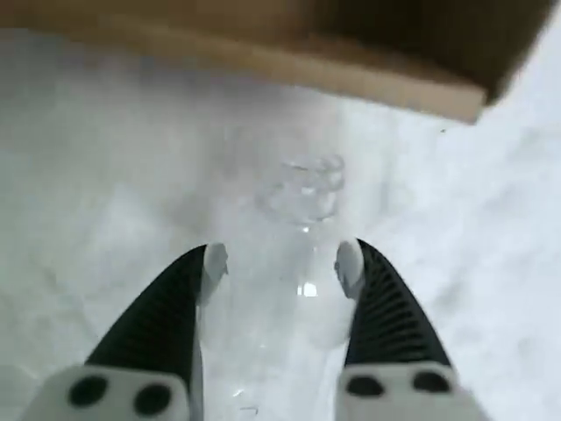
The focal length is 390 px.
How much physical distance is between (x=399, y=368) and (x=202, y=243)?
0.081 metres

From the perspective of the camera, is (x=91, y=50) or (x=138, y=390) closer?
(x=138, y=390)

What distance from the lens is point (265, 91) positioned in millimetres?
117

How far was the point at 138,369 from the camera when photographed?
0.079 metres

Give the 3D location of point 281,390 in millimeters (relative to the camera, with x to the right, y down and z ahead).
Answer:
(-3, 76, 167)

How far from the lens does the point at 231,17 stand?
0.352ft

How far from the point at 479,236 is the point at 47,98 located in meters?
0.144

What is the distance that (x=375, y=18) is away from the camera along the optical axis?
0.350ft

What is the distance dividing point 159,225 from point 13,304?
69mm

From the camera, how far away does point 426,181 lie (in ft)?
0.416

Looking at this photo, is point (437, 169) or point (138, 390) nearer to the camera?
point (138, 390)

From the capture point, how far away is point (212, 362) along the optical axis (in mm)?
160

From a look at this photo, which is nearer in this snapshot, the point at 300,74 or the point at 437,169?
the point at 300,74

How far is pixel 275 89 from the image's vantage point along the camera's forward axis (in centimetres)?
11.7

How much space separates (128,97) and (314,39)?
0.199ft

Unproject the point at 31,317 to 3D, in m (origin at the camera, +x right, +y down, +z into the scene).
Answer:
(-0.099, 0.041, 0.152)

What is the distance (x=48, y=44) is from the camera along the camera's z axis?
0.371 feet

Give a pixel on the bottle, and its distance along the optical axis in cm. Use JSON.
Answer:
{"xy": [302, 197], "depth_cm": 13.0}
